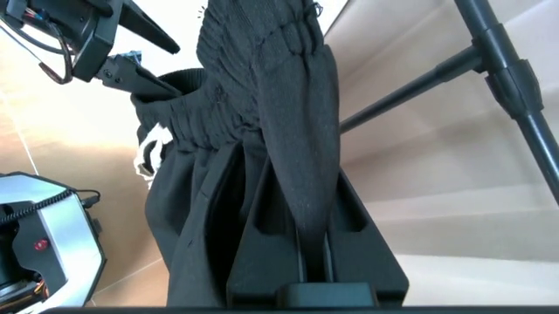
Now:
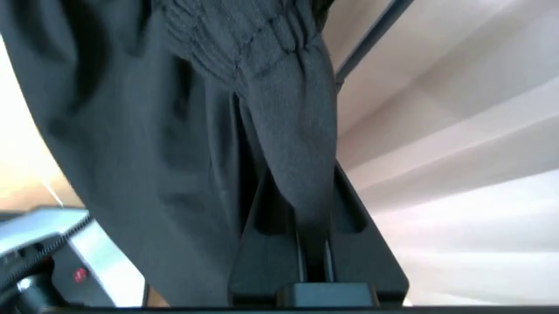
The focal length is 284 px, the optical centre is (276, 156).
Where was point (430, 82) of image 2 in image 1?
[388, 160]
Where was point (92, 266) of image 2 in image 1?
[54, 240]
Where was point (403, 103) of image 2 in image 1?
[366, 168]
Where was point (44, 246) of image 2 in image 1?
[14, 211]
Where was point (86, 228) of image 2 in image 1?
[59, 203]
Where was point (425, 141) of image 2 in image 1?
[375, 205]
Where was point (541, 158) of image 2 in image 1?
[453, 244]
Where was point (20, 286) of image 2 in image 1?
out of view
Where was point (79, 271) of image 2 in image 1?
[41, 242]
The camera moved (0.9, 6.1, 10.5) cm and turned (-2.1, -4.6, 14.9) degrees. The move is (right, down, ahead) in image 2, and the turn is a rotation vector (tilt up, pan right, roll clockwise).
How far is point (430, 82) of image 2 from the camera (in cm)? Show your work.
Same point in image 1: (388, 160)
Lens distortion: small
With the camera's turn undone = (388, 160) rotated by (2.1, 4.6, -14.9) degrees = (411, 117)
Parallax in y = 117 − 82 = 35 px
Pixels from centre = 117 − 156 = -39 px
Depth = (focal length × move down − pixels from centre × move ahead) / parallax = (284 × 6.1 − (-39) × 10.5) / 35 = (1732.4 − (-409.5)) / 35 = 2141.9 / 35 = 61.2 cm
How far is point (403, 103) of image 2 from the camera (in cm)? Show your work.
Same point in image 1: (366, 168)
Lens distortion: small
With the camera's turn undone = (366, 168) rotated by (2.1, 4.6, -14.9) degrees = (390, 131)
Parallax in y = 131 − 103 = 28 px
Pixels from centre = 131 − 156 = -25 px
Depth = (focal length × move down − pixels from centre × move ahead) / parallax = (284 × 6.1 − (-25) × 10.5) / 28 = (1732.4 − (-262.5)) / 28 = 1994.9 / 28 = 71.2 cm
